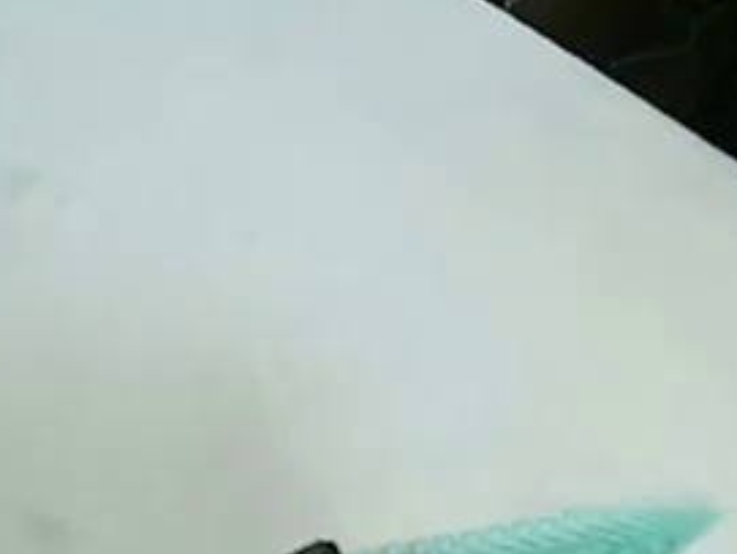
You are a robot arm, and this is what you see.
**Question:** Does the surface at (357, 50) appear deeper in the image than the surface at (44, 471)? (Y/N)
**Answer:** Y

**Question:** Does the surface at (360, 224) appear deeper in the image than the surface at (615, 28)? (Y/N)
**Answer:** N

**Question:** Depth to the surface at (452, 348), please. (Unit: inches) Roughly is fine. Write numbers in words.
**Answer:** seventeen inches

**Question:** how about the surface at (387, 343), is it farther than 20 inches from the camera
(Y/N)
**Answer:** N

